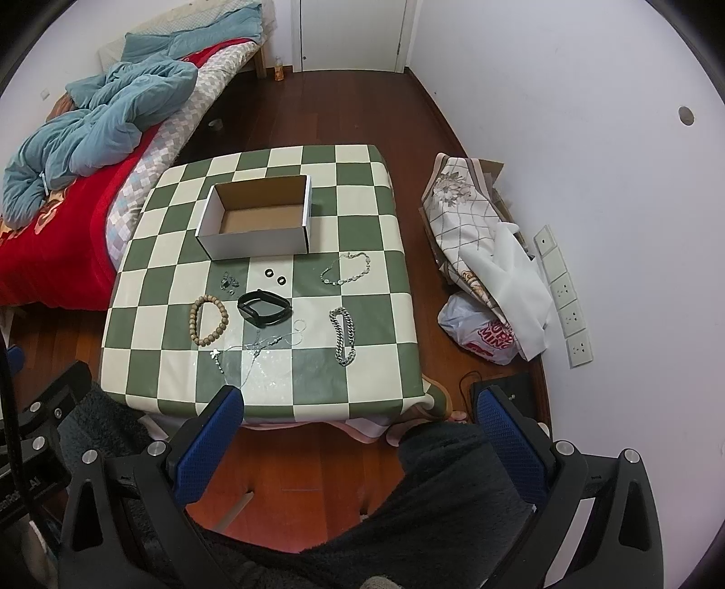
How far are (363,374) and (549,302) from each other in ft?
1.947

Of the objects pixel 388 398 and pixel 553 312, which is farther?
pixel 553 312

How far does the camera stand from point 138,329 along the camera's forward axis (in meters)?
0.384

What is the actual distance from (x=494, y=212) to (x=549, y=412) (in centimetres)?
71.6

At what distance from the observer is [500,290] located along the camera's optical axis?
2.161 feet

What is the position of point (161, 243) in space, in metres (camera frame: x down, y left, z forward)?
(-0.133, 0.407, 0.455)

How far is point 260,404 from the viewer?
364mm

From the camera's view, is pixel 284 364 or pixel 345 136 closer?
pixel 284 364

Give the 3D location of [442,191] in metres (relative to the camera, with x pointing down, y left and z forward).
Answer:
(-0.382, -0.266, 0.830)

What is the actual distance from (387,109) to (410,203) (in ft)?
2.943

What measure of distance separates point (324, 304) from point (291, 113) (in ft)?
5.238

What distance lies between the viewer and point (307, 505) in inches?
26.42

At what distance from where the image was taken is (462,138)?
1210mm

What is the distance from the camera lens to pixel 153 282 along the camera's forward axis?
42.1 cm

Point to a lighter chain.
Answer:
(346, 269)

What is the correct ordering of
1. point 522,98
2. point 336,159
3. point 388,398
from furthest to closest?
point 522,98, point 336,159, point 388,398

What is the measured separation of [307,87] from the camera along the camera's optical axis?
1572 millimetres

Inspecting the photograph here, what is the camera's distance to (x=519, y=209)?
2.874ft
